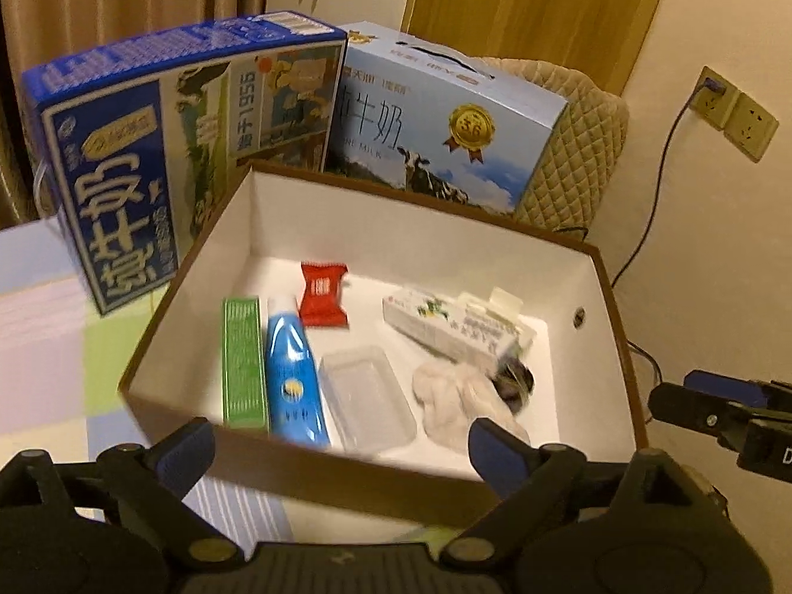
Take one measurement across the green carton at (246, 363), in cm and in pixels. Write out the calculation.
Actual span: about 3.1 cm
Opposite edges: (221, 365), (263, 363)
Span in the image = sqrt((263 - 221)^2 + (365 - 363)^2) = 42 px
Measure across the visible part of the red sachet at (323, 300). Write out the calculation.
Actual span: about 6.4 cm
Opposite edges: (323, 328), (324, 263)
Span in the image = sqrt((324 - 323)^2 + (328 - 263)^2) = 65 px
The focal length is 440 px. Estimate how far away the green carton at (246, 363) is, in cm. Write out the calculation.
Depth = focal length * actual span / span in the image = 440 * 3.1 / 42 = 32.5 cm
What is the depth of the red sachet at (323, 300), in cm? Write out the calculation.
Depth = focal length * actual span / span in the image = 440 * 6.4 / 65 = 43.3 cm
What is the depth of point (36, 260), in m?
0.411
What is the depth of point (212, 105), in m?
0.313
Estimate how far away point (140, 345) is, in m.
0.245
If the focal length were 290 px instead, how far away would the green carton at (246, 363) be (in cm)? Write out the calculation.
Depth = focal length * actual span / span in the image = 290 * 3.1 / 42 = 21.4 cm
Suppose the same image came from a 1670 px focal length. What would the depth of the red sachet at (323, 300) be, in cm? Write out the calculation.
Depth = focal length * actual span / span in the image = 1670 * 6.4 / 65 = 164.4 cm
